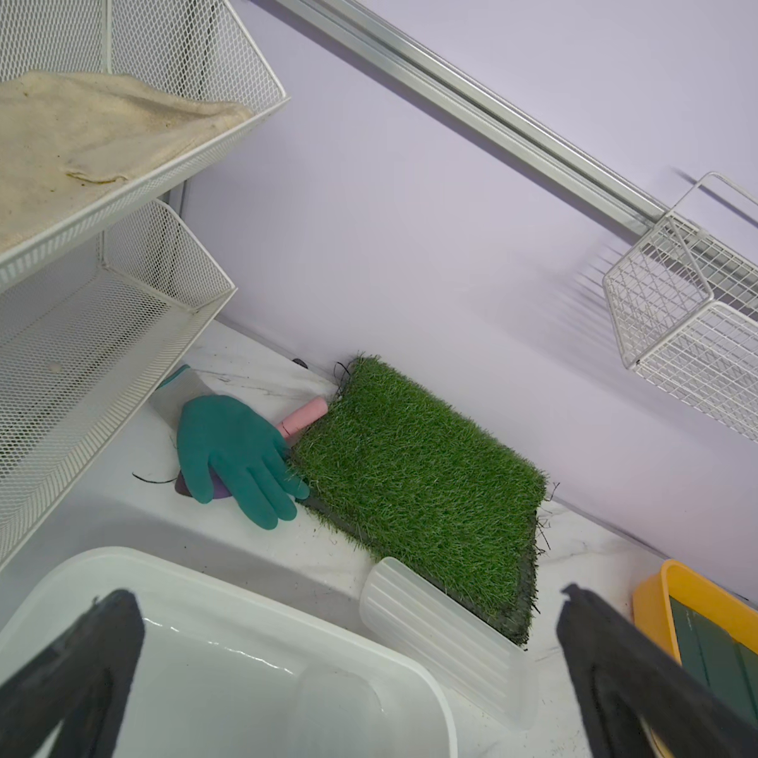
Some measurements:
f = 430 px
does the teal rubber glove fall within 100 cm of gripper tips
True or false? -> true
